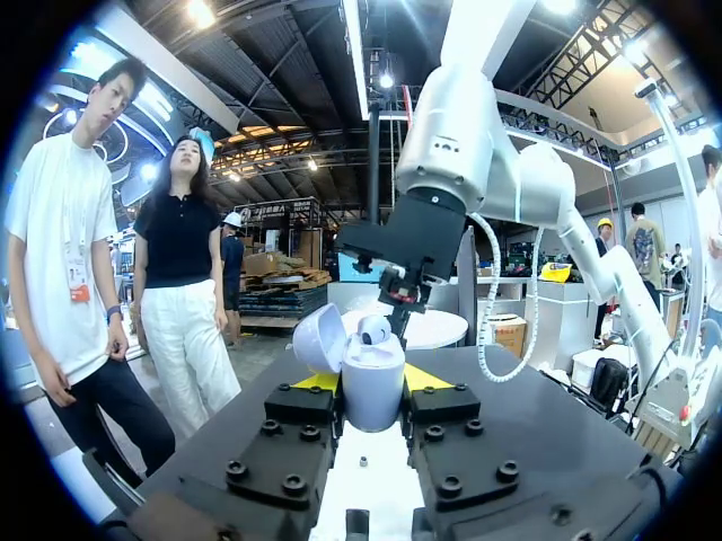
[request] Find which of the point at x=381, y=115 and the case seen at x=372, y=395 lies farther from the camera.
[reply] The point at x=381, y=115.
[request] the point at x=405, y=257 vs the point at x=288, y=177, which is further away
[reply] The point at x=288, y=177.
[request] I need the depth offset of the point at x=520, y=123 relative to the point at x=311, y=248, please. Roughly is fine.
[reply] About -2.6 m.
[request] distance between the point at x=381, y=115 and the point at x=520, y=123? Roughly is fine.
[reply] About 2.3 m.
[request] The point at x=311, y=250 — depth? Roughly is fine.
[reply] About 5.4 m.
